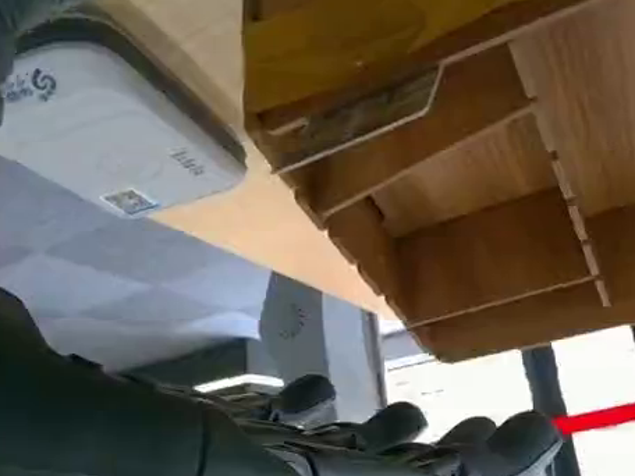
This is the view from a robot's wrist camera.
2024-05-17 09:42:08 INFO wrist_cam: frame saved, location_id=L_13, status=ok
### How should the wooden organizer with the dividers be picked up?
Grip it by its sturdy outer walls rather than the thin dividers, and keep it level so nothing slides out.

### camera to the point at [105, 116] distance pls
The point at [105, 116] sits about 28.6 cm away.

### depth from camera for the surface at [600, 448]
Its depth is about 322.5 cm.

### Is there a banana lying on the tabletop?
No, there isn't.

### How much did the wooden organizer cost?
The photo doesn't show what the wooden organizer cost, so I can't tell.

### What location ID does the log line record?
The log line records the location ID L_13.

